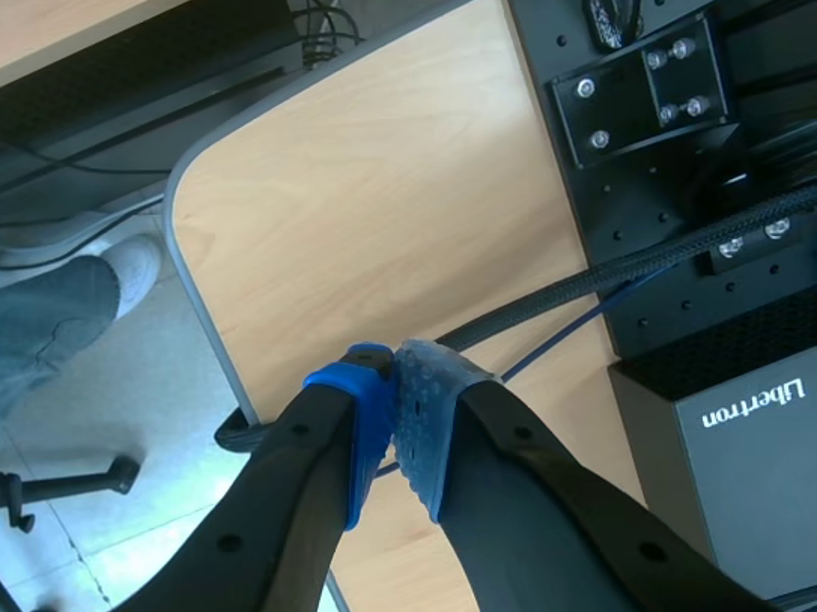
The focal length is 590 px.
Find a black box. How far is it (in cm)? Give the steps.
Location: (718, 406)
Edges: (711, 328), (787, 591)
Size in the image = √((787 − 711)² + (591 − 328)²) = 274 px
Actual size ≈ 16.4 cm
Depth = focal length × actual size ÷ size in the image = 590 × 16.4 ÷ 274 = 35.3 cm
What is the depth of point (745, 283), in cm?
37.9
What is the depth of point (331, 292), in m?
0.379
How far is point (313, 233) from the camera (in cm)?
36.9
